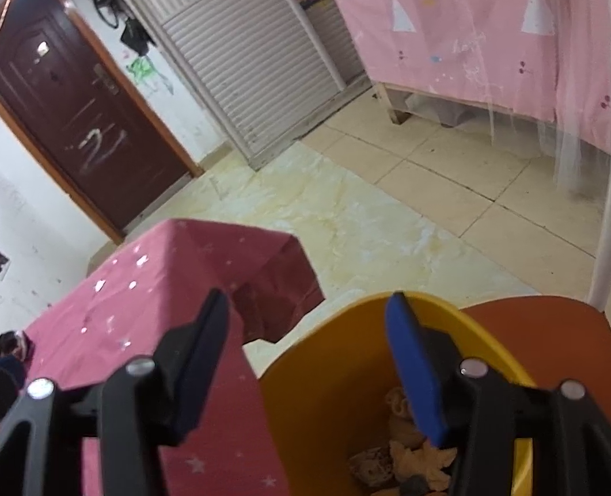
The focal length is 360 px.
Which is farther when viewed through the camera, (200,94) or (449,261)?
(200,94)

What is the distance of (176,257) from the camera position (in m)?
0.304

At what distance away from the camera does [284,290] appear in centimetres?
47.2

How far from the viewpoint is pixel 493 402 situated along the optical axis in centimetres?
6.4

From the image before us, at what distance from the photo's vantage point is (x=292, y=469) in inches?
11.98

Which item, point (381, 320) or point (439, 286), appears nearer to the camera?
point (381, 320)

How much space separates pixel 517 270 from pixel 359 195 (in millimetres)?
737

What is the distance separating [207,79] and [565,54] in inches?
65.01

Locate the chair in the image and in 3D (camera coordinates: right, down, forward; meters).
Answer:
(559,336), at (0.322, 0.121, 0.358)

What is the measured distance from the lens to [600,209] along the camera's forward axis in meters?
0.800

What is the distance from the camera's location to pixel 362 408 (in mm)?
375

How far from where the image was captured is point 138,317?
10.18 inches

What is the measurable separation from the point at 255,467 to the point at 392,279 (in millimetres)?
942

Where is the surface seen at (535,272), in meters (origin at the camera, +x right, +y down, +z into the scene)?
(0.638, 0.082, 0.836)

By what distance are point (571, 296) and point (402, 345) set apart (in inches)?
36.39

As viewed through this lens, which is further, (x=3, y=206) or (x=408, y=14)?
(x=3, y=206)

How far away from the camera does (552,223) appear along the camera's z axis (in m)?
0.883

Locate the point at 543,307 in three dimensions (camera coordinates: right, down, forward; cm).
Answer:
(32.0, 8.8, 39.6)
